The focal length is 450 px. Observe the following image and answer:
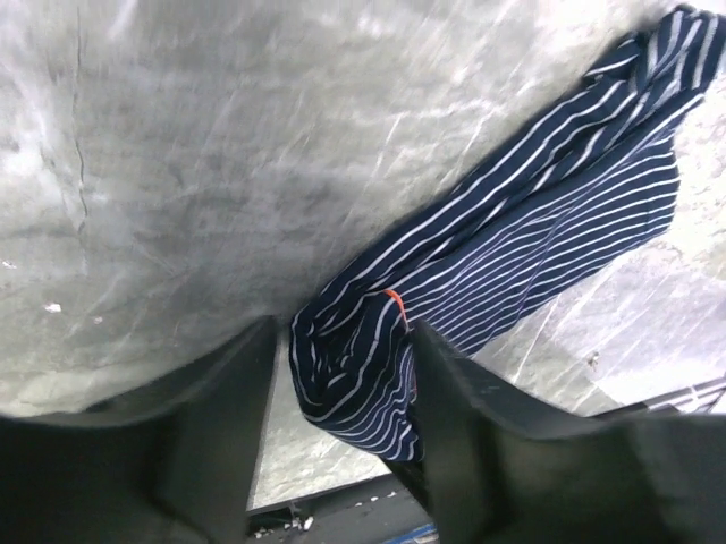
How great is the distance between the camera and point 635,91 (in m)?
0.163

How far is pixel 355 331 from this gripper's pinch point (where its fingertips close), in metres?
0.004

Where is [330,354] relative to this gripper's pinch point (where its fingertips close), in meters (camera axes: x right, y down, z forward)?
(-0.005, 0.010, 0.004)

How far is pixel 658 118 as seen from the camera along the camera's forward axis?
17.4 centimetres

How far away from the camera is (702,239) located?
299 millimetres

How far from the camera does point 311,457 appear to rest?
0.210m

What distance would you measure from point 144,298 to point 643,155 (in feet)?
0.645

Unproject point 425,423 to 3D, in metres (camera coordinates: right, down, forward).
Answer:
(0.016, 0.036, 0.108)

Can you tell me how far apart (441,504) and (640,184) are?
0.172m

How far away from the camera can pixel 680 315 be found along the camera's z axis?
362 mm

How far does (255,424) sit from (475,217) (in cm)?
10.4

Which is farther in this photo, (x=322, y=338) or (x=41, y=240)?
(x=322, y=338)

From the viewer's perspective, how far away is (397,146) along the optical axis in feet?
0.456

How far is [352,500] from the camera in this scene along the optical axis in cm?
25.2

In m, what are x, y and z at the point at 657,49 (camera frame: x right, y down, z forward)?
(0.108, -0.082, 0.160)

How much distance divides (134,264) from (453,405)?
0.296 ft

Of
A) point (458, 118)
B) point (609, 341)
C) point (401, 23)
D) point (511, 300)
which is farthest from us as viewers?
point (609, 341)

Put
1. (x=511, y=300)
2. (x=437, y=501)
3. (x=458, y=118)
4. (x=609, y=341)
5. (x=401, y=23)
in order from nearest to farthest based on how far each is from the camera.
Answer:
1. (x=437, y=501)
2. (x=401, y=23)
3. (x=458, y=118)
4. (x=511, y=300)
5. (x=609, y=341)

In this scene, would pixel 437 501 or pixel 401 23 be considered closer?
pixel 437 501

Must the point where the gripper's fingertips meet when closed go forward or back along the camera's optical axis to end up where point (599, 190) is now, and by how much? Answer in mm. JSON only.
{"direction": "forward", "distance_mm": 33}

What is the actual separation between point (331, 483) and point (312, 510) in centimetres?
2.1

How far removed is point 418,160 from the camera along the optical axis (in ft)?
0.478

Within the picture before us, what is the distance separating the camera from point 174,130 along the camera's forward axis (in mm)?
106

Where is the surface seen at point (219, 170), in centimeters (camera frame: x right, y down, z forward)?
(-3.7, -2.7, 11.6)

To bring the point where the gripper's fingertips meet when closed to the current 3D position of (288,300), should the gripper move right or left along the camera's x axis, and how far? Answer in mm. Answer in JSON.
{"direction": "left", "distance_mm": 19}

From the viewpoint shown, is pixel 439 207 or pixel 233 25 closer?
pixel 233 25
